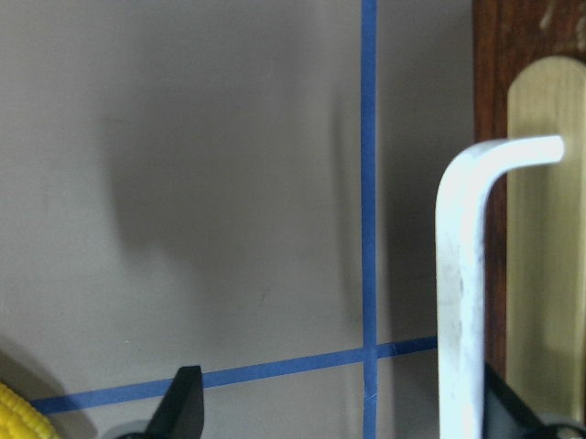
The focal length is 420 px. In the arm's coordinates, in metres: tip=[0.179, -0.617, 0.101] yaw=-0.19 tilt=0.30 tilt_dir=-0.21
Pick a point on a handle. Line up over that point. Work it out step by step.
Handle: at (457, 303)
Where the gripper would land: (264, 293)
Error right in the picture ≈ 0.030 m
Error up in the picture ≈ 0.034 m (measured in the arm's xy plane; from this camera angle, the point appears below the landing spot)
Picture right, in the arm's axes = (cos(yaw), sin(yaw)) = (cos(-0.19), sin(-0.19)) = (0.982, -0.189)
Picture up, in the arm's axes = (-sin(yaw), cos(yaw)) = (0.189, 0.982)
Move = error right × picture right + error up × picture up = 0.030 × (0.982, -0.189) + 0.034 × (0.189, 0.982) = (0.036, 0.028) m
Target = tip + move = (0.179, -0.617) + (0.036, 0.028) = (0.215, -0.589) m
Length of the move = √(0.036² + 0.028²) = 0.046 m
Lined up before the move (within 0.02 m)? 0.046 ≥ 0.02, so no
